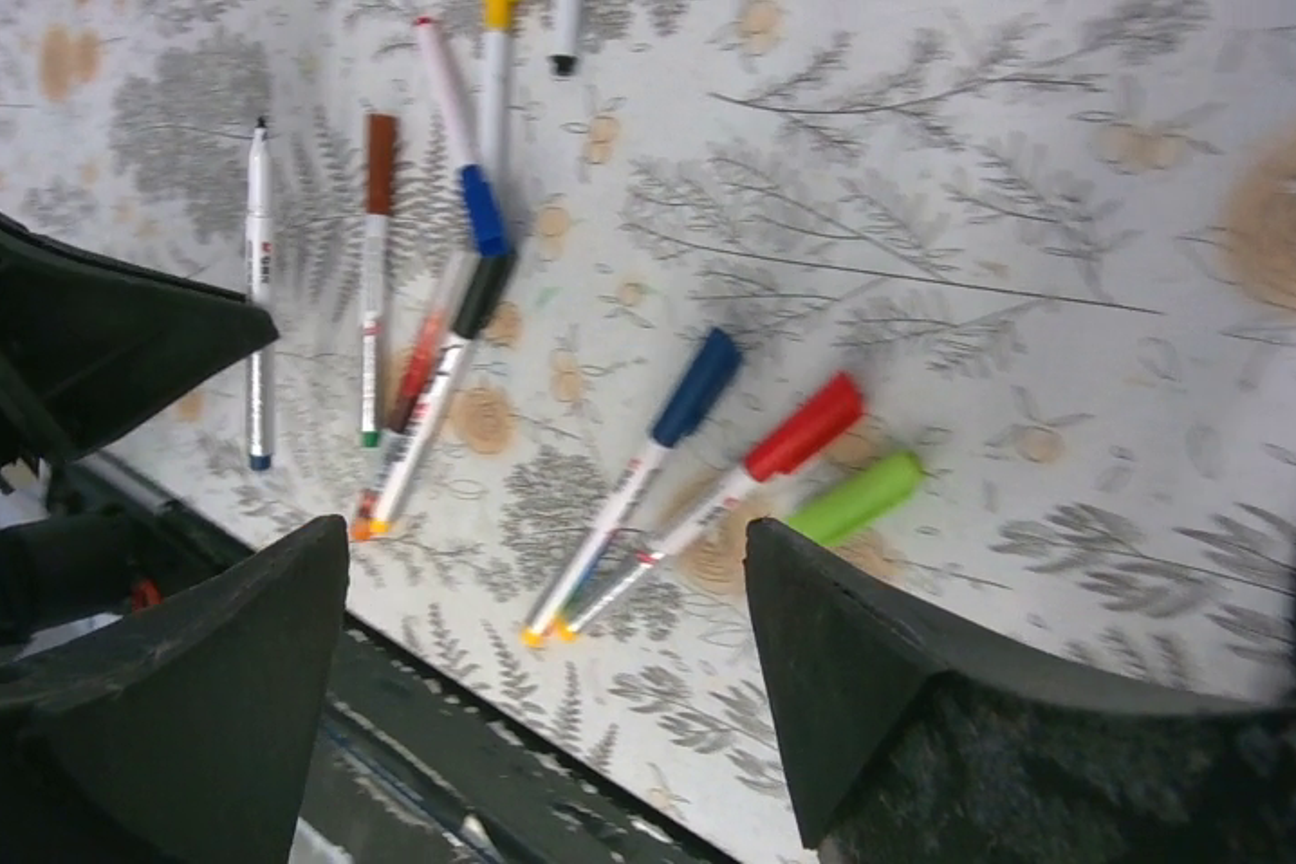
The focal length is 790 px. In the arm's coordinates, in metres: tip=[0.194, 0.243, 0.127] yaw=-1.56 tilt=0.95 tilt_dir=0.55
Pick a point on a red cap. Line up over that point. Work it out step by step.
Red cap: at (827, 413)
Spot straight below the gripper: (764, 463)
Offset right in the picture ≈ 0.018 m
Offset up in the picture ≈ 0.016 m
Picture right, in the arm's axes = (cos(yaw), sin(yaw)) = (cos(-1.56), sin(-1.56)) = (0.011, -1.000)
Picture up, in the arm's axes = (-sin(yaw), cos(yaw)) = (1.000, 0.011)
Move = offset right × picture right + offset up × picture up = 0.018 × (0.011, -1.000) + 0.016 × (1.000, 0.011) = (0.016, -0.018) m
Goal = tip + move = (0.194, 0.243) + (0.016, -0.018) = (0.210, 0.225) m
Distance to move = √(0.016² + (-0.018)²) = 0.024 m
Lined up to begin with (within 0.02 m)? 0.024 ≥ 0.02, so no
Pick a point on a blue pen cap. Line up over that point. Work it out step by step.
Blue pen cap: at (715, 363)
Spot straight below the gripper: (764, 463)
Offset right in the picture ≈ -0.017 m
Offset up in the picture ≈ 0.030 m
Picture right, in the arm's axes = (cos(yaw), sin(yaw)) = (cos(-1.56), sin(-1.56)) = (0.011, -1.000)
Picture up, in the arm's axes = (-sin(yaw), cos(yaw)) = (1.000, 0.011)
Move = offset right × picture right + offset up × picture up = -0.017 × (0.011, -1.000) + 0.030 × (1.000, 0.011) = (0.030, 0.017) m
Goal = tip + move = (0.194, 0.243) + (0.030, 0.017) = (0.224, 0.260) m
Distance to move = √(0.030² + 0.017²) = 0.034 m
Lined up to begin with (within 0.02 m)? 0.034 ≥ 0.02, so no
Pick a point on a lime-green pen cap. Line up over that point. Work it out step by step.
Lime-green pen cap: at (879, 486)
Spot straight below the gripper: (764, 463)
Offset right in the picture ≈ 0.034 m
Offset up in the picture ≈ -0.004 m
Picture right, in the arm's axes = (cos(yaw), sin(yaw)) = (cos(-1.56), sin(-1.56)) = (0.011, -1.000)
Picture up, in the arm's axes = (-sin(yaw), cos(yaw)) = (1.000, 0.011)
Move = offset right × picture right + offset up × picture up = 0.034 × (0.011, -1.000) + (-0.004) × (1.000, 0.011) = (-0.004, -0.034) m
Goal = tip + move = (0.194, 0.243) + (-0.004, -0.034) = (0.190, 0.209) m
Distance to move = √((-0.004)² + (-0.034)²) = 0.034 m
Lined up to begin with (within 0.02 m)? 0.034 ≥ 0.02, so no
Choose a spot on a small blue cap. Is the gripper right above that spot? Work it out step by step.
Small blue cap: at (482, 206)
Spot straight below the gripper: (764, 463)
Offset right in the picture ≈ -0.102 m
Offset up in the picture ≈ 0.086 m
Picture right, in the arm's axes = (cos(yaw), sin(yaw)) = (cos(-1.56), sin(-1.56)) = (0.011, -1.000)
Picture up, in the arm's axes = (-sin(yaw), cos(yaw)) = (1.000, 0.011)
Move = offset right × picture right + offset up × picture up = -0.102 × (0.011, -1.000) + 0.086 × (1.000, 0.011) = (0.085, 0.103) m
Goal = tip + move = (0.194, 0.243) + (0.085, 0.103) = (0.279, 0.346) m
Distance to move = √(0.085² + 0.103²) = 0.134 m
Lined up (within 0.02 m)? 0.134 ≥ 0.02, so no
